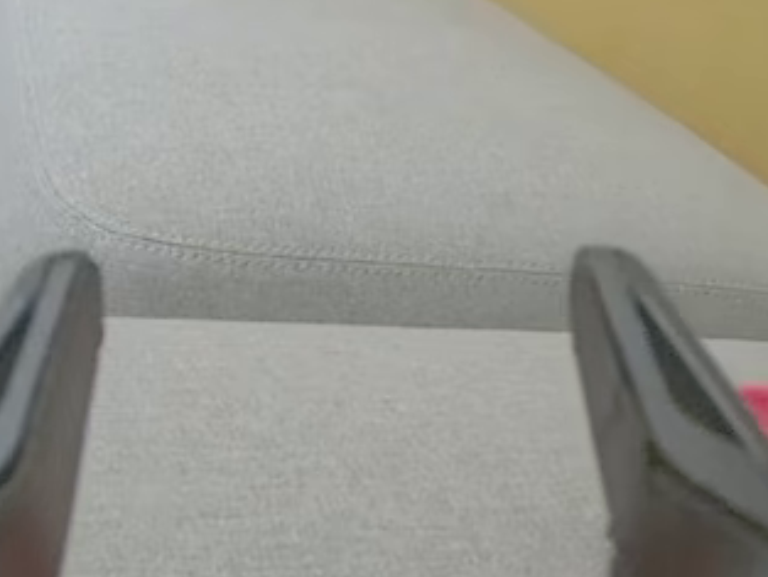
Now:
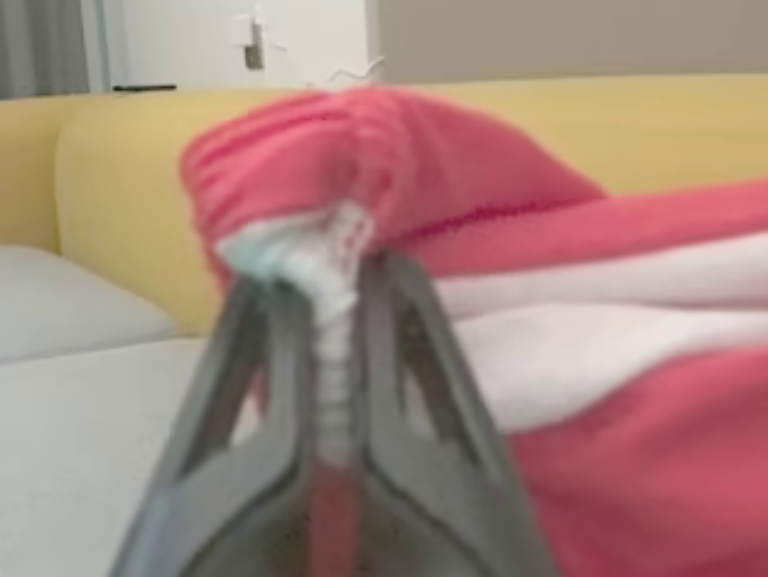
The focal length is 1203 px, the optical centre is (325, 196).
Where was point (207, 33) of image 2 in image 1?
out of view
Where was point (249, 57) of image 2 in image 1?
out of view
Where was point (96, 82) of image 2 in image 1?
out of view
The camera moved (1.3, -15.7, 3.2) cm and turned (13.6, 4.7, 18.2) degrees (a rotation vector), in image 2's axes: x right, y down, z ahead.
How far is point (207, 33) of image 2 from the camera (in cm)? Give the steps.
Match in image 1: out of view, so can't triangulate
Depth ≈ 267.7 cm
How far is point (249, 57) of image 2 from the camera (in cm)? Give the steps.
Match in image 1: out of view, so can't triangulate
Depth ≈ 243.9 cm
